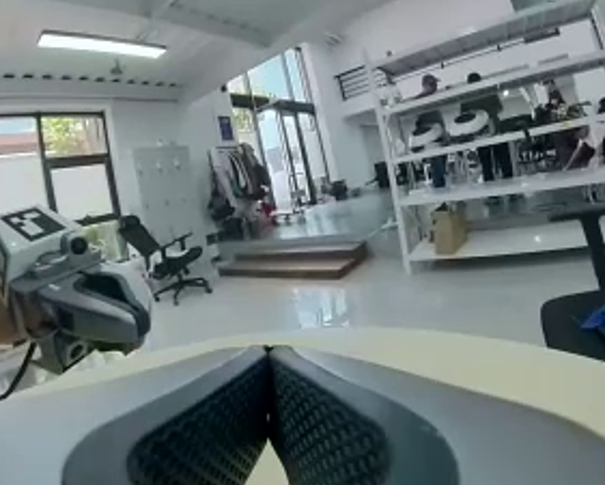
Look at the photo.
- point (246, 143) range from camera (meters): 5.1
- point (244, 264) compared to point (522, 328), nearer: point (522, 328)
- camera-to-point (89, 16) distance (meters): 2.1
- 3D dist point (246, 143) to point (235, 294) (meters): 2.8
- point (235, 294) z distance from camera (meters): 3.3
